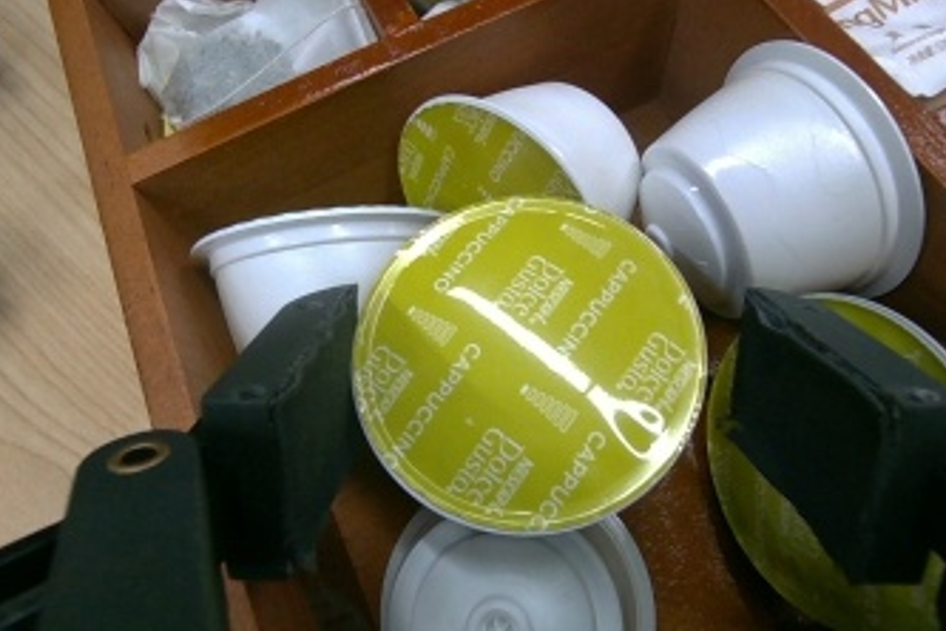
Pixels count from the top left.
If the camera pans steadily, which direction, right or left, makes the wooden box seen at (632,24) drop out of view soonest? Left.
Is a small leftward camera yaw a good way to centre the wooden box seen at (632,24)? No.
